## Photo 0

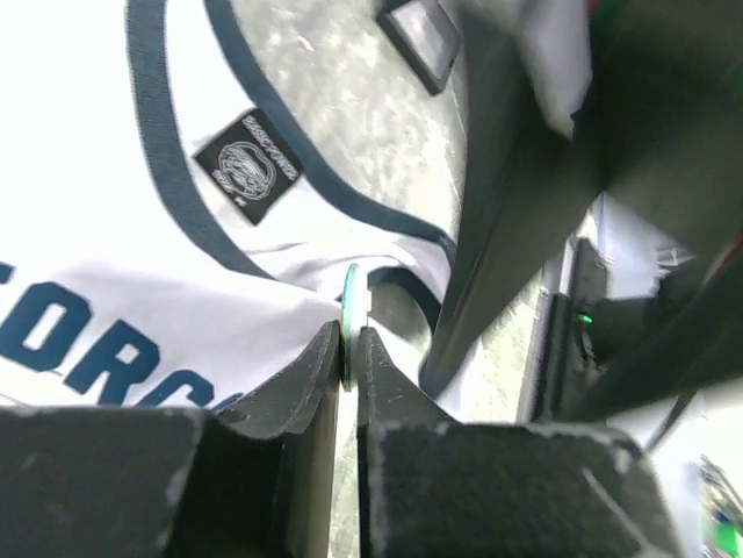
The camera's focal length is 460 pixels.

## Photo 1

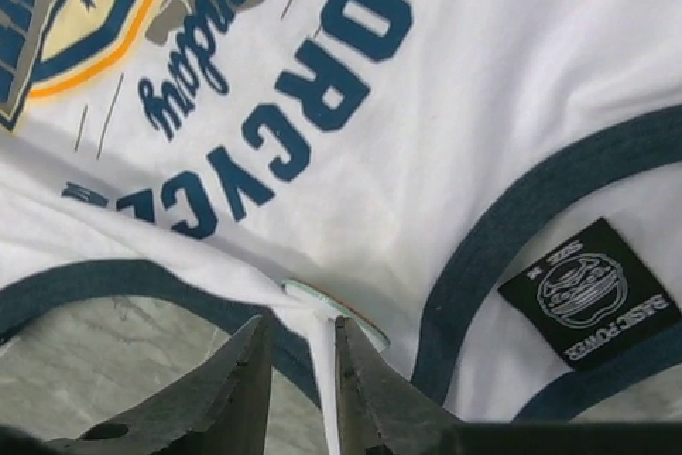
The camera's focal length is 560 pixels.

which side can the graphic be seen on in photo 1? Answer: right
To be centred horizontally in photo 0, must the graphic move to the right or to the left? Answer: right
